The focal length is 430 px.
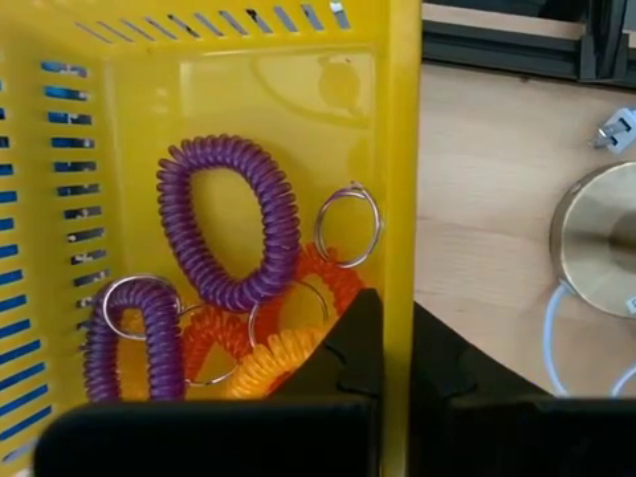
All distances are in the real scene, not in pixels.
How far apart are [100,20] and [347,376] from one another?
181 millimetres

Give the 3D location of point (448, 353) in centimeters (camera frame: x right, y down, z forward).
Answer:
(2.2, 1.9, 7.0)

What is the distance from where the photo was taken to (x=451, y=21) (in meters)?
0.26

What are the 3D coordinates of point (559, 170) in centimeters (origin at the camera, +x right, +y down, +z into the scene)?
(15.5, -4.4, 26.5)

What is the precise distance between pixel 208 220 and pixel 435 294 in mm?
163

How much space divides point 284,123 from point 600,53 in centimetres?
19.2

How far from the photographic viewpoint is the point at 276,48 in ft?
0.59

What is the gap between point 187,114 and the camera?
193 mm

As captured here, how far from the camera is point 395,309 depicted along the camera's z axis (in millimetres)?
73

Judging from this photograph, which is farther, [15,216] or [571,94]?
[571,94]

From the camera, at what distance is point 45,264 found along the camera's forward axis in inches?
7.16

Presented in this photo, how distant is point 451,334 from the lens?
3.05 inches

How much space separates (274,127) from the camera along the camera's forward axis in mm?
184

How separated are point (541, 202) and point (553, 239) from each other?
0.99 inches

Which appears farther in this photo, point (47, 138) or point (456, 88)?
point (456, 88)

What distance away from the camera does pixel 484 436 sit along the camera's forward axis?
0.157 feet

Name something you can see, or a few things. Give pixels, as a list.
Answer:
- yellow basket (386,158)
